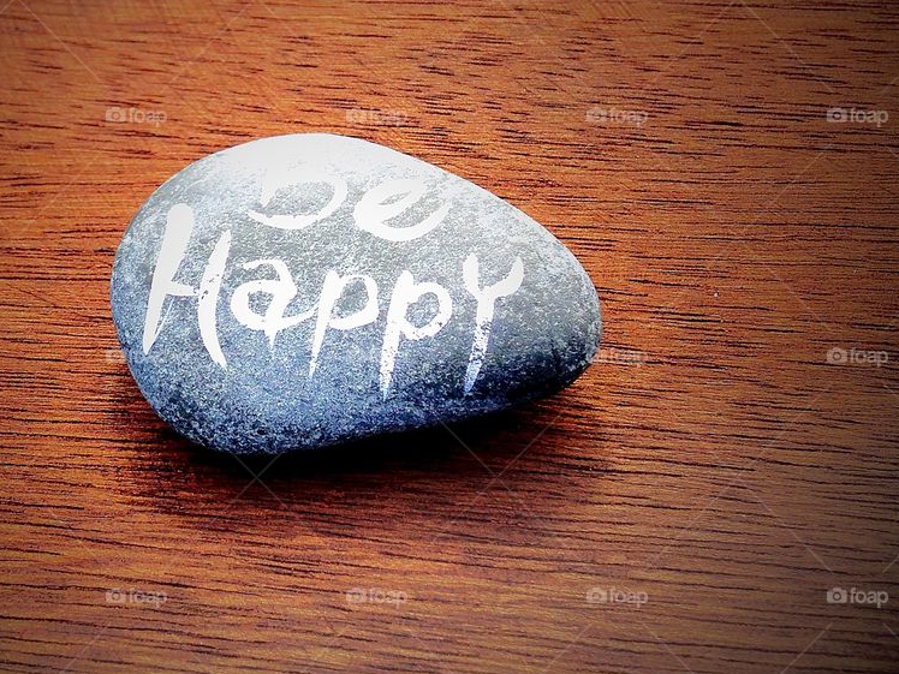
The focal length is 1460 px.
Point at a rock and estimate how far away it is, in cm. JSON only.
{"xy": [339, 297], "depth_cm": 20.4}
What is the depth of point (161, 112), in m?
0.258
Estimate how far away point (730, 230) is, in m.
0.237
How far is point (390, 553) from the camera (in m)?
0.204
